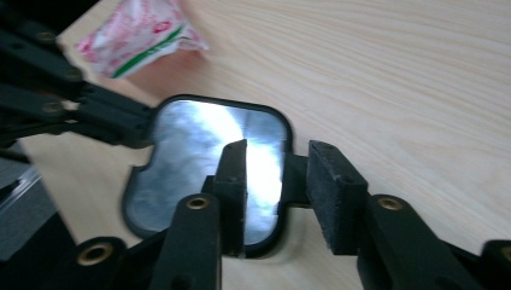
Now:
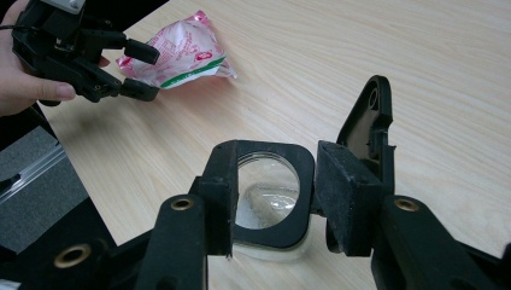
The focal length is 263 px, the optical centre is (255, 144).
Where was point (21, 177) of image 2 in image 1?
[19, 183]
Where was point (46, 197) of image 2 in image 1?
[47, 200]
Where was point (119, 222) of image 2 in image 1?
[89, 228]
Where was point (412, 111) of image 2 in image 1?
[418, 66]
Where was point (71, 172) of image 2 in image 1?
hidden
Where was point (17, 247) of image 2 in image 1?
hidden
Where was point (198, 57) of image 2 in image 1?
[155, 29]
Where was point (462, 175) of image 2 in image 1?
[485, 139]
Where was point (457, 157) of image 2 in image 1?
[477, 117]
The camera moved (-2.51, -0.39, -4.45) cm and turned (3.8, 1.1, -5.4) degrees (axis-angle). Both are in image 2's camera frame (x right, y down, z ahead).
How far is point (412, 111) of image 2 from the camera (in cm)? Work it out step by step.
In image 1: (418, 66)
Lens distortion: small
Corrected for the turn = (418, 66) rotated by (-3.8, -1.1, 5.4) degrees = (414, 100)
Disparity in y = 100 - 111 = -11 px
Pixels from centre = 100 - 144 = -44 px
Depth = (focal length · move down - pixels from centre · move ahead) / disparity = (263 · (-0.39) - (-44) · (-4.45)) / (-11) = (-102.57 - 195.8) / (-11) = -298.37 / (-11) = 27.1 cm
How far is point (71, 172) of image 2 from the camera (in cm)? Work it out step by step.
In image 1: hidden, so can't triangulate
Estimated depth ≈ 113.3 cm
